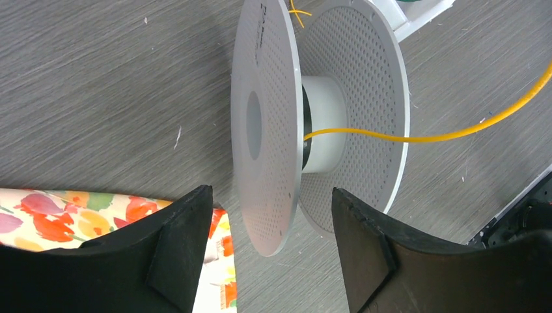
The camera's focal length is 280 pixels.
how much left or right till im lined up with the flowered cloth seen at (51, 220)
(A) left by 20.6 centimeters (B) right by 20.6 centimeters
(A) left by 20.6 centimeters
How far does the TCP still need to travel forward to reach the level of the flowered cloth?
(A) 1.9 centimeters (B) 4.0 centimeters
(B) 4.0 centimeters
